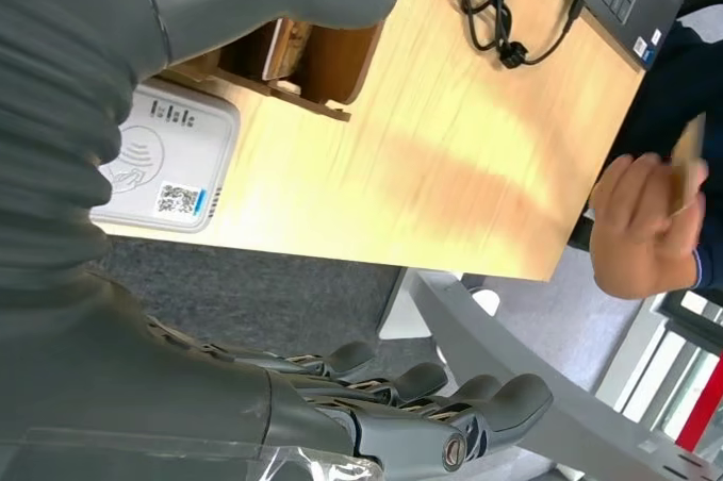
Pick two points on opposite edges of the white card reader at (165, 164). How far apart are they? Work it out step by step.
Physical span ≈ 8.5 cm
Edges: (147, 226), (188, 90)
Apparent span = √((188 − 147)² + (226 − 90)²) = 142 px
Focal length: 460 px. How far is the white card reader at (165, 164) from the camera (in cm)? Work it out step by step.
Depth = focal length × physical span / apparent span = 460 × 8.5 / 142 = 27.5 cm
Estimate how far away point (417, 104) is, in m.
0.398
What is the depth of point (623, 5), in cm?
49.2
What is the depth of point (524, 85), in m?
0.471
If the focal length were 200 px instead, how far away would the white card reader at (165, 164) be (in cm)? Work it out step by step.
Depth = focal length × physical span / apparent span = 200 × 8.5 / 142 = 12.0 cm
